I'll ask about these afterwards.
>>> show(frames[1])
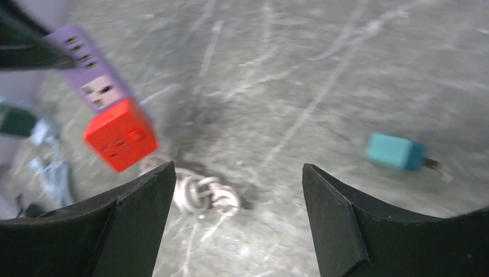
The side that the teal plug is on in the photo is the right.
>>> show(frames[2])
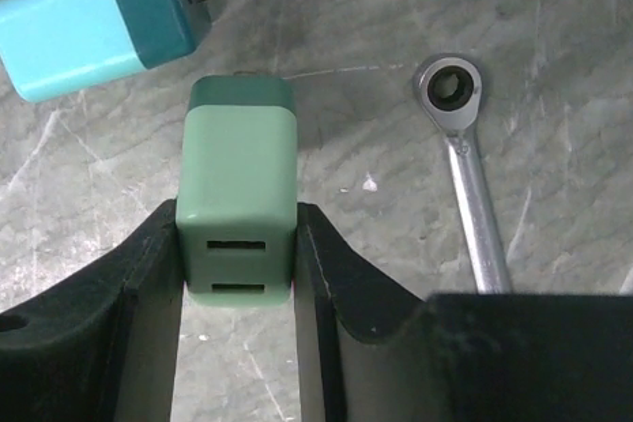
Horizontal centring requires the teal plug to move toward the right.
